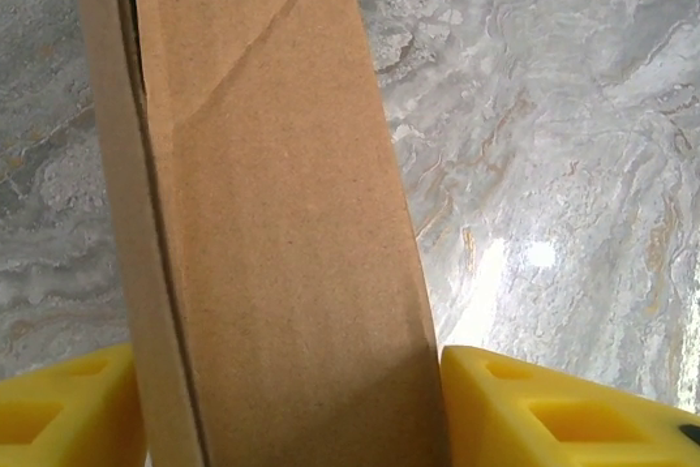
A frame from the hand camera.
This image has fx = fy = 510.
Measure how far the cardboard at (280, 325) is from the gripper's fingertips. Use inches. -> 0.7 in
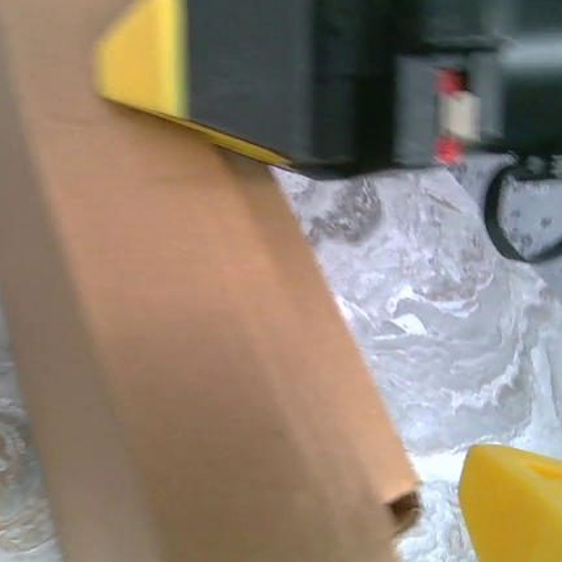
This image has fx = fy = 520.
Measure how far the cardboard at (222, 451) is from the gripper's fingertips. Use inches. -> 1.1 in
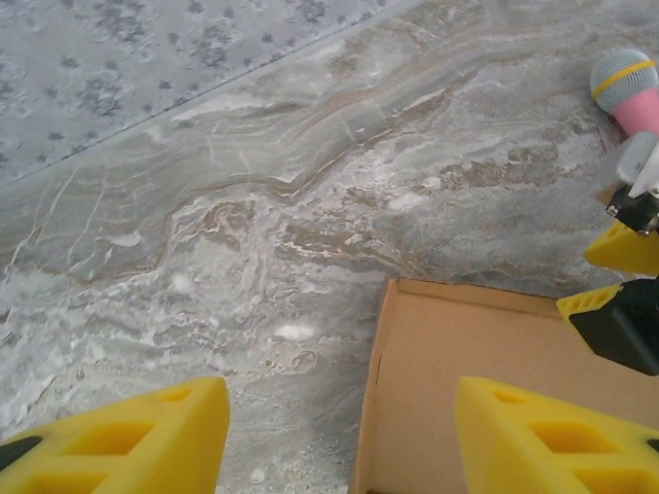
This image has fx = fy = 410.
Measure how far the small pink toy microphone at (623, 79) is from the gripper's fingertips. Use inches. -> 16.5 in
